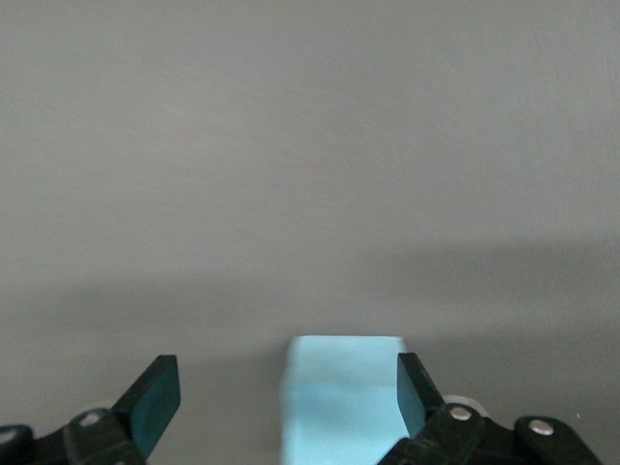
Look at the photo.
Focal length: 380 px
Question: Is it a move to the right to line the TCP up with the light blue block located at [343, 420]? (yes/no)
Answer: yes

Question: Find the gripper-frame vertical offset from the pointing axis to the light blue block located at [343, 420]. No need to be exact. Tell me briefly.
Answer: It's 0.04 meters down.

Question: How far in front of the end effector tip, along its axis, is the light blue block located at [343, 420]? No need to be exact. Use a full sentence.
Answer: The light blue block located at [343, 420] lies ahead of the gripper tips, along the gripper axis, by 0.04 meters.

